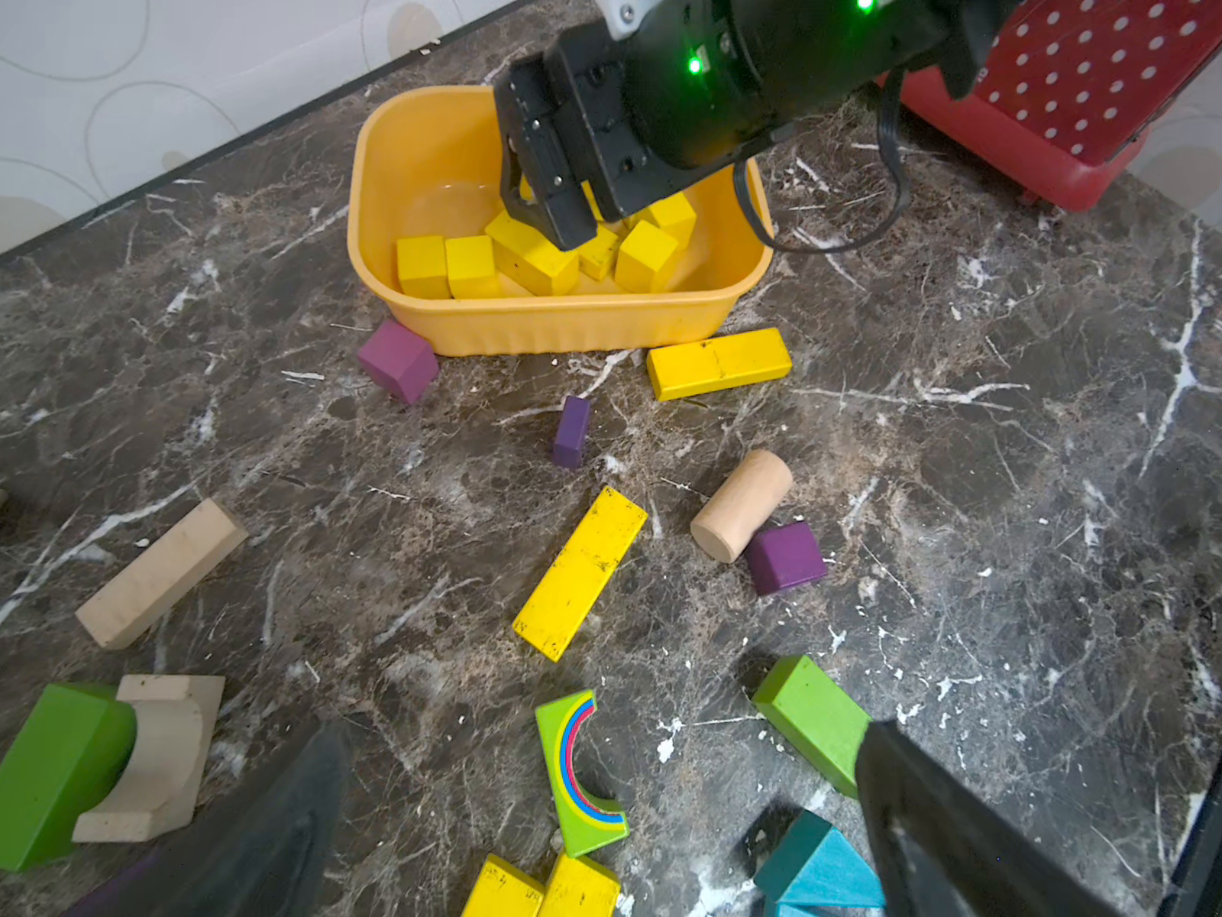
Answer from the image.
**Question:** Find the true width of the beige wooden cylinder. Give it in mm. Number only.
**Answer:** 30

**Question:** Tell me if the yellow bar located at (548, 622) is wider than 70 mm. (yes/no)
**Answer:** No

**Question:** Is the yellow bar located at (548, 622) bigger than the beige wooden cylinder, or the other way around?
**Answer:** yellow bar

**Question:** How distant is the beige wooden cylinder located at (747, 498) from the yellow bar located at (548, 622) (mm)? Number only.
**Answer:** 123

